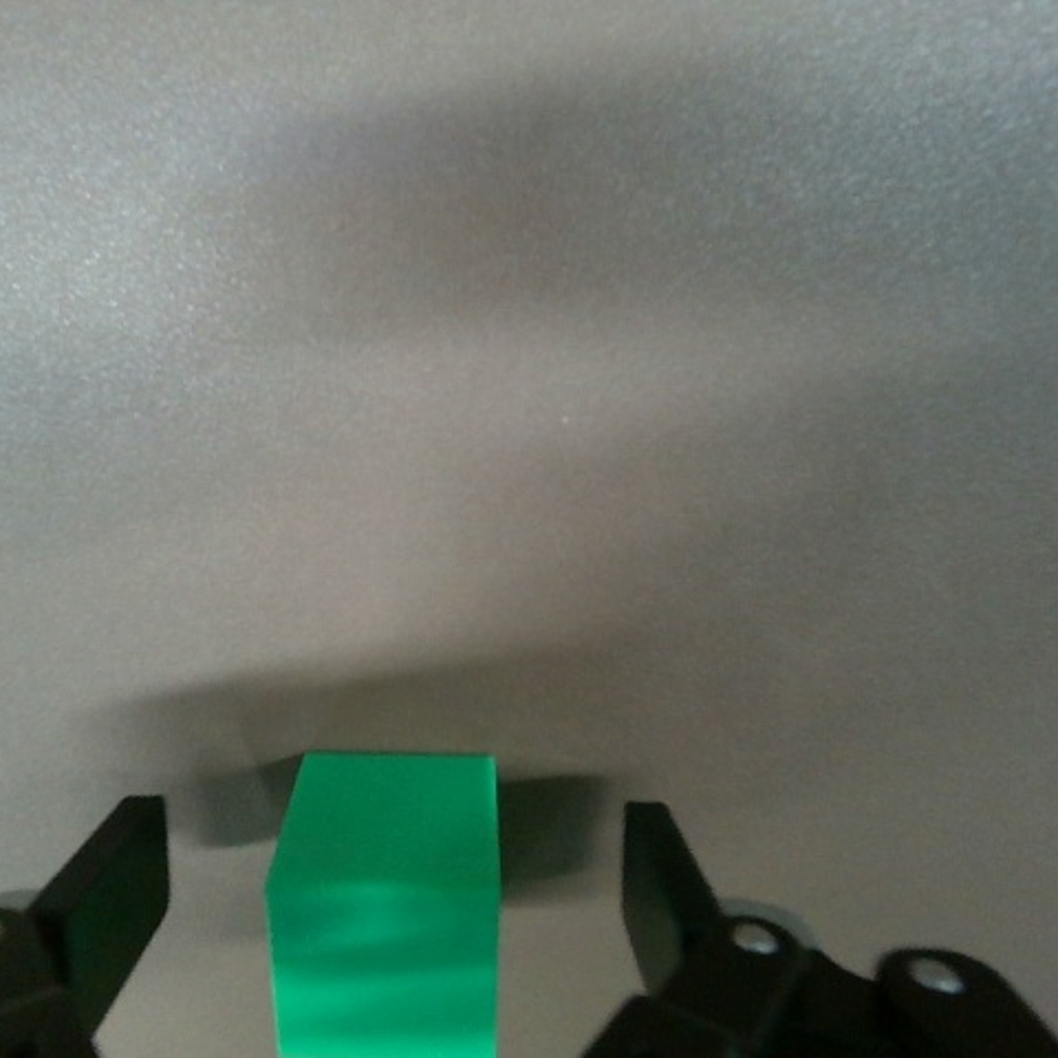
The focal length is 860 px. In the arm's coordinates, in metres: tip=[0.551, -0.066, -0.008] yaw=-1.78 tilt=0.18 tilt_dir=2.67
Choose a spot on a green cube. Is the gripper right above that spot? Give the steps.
Green cube: pixel (389, 913)
Going straight down, the gripper lands at: (396, 861)
Error right in the image ≈ 0.003 m
Error up in the image ≈ 0.018 m (measured in the arm's xy plane; from this camera angle, the point appears below the landing spot)
Image right, in the arm's axes = (cos(yaw), sin(yaw)) = (cos(-1.78), sin(-1.78)) = (-0.208, -0.978)
Image up, in the arm's axes = (-sin(yaw), cos(yaw)) = (0.978, -0.208)
Move = error right · image right + error up · image up = 0.003 · (-0.208, -0.978) + 0.018 · (0.978, -0.208) = (0.017, -0.007) m
Target = tip + move = (0.551, -0.066) + (0.017, -0.007) = (0.568, -0.073) m
Length of the move = √(0.017² + (-0.007)²) = 0.018 m
Lined up (within 0.02 m)? 0.018 < 0.02, so yes
